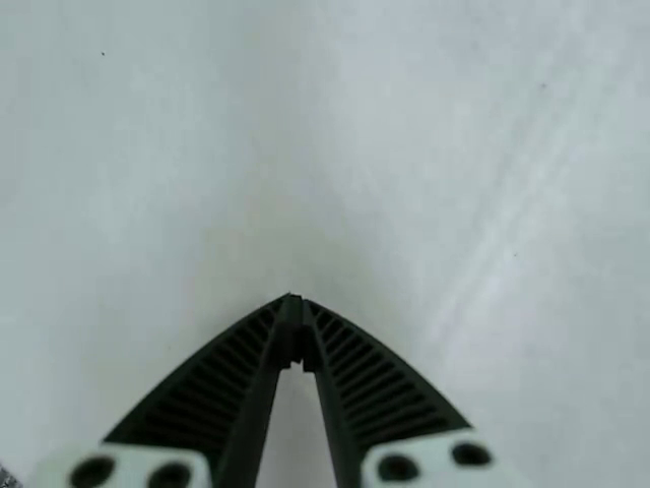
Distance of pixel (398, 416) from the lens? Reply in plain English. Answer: The distance between the lens and pixel (398, 416) is 8.6 centimeters.
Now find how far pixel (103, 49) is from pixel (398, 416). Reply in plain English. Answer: The real-world distance between pixel (398, 416) and pixel (103, 49) is approximately 18.9 centimeters.
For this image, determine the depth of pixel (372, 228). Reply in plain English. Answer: Looking through the camera, pixel (372, 228) is about 14.5 centimeters away.
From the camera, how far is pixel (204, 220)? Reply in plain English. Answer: From the viewpoint of this photo, pixel (204, 220) is 16.6 centimeters away.
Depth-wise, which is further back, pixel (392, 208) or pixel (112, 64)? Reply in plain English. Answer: Comparing pixel (392, 208) with pixel (112, 64), the object at greater depth is pixel (112, 64).
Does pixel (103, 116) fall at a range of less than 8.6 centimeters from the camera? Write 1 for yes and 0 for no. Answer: 0
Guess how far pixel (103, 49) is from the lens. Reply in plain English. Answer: From the viewpoint of this photo, pixel (103, 49) is 19.3 centimeters away.
